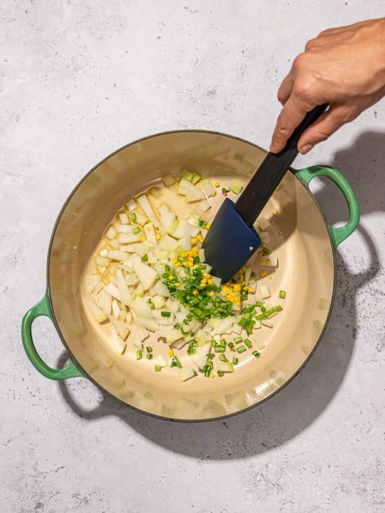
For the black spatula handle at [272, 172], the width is 0.023 metres.
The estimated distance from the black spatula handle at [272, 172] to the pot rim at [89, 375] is 0.255 metres.
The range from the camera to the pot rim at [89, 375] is 0.667 metres.
